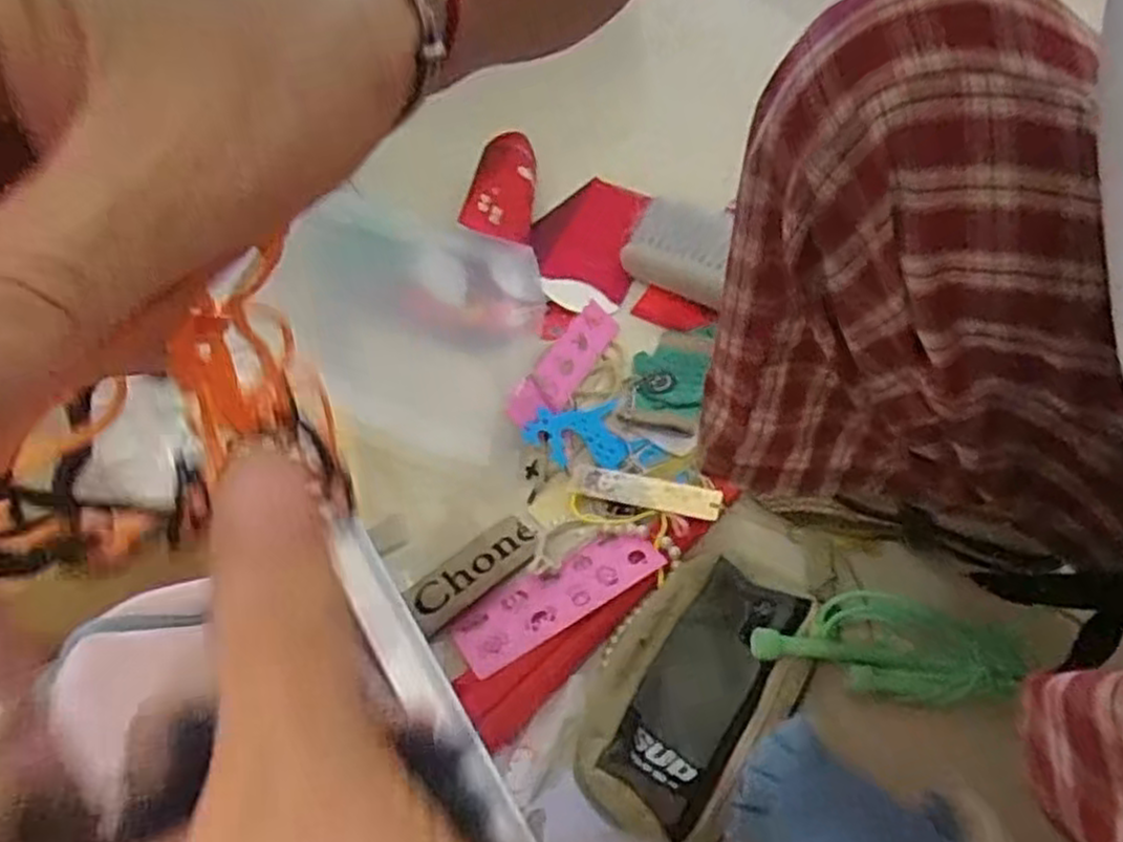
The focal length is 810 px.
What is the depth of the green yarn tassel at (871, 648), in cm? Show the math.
Edges: (758, 629), (989, 699)
True span ≈ 16.6 cm
Span in the image = sqrt((989 - 758)^2 + (699 - 629)^2) = 241 px
Depth = focal length * true span / span in the image = 810 * 16.6 / 241 = 55.8 cm
